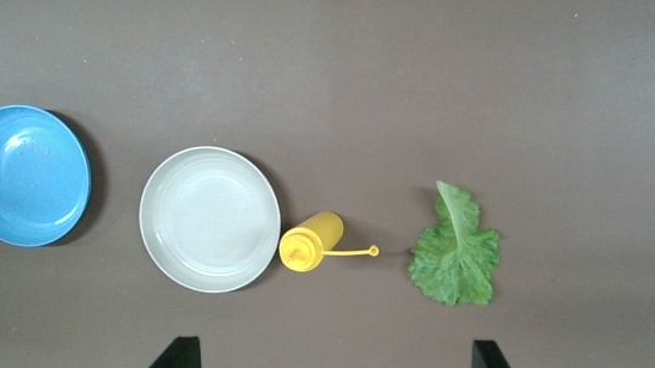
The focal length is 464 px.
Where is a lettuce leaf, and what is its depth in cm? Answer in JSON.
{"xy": [455, 251], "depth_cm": 59.0}
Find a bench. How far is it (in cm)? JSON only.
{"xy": [464, 37], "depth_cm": 58.7}
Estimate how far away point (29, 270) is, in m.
0.677
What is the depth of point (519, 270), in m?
0.605
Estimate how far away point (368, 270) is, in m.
0.625
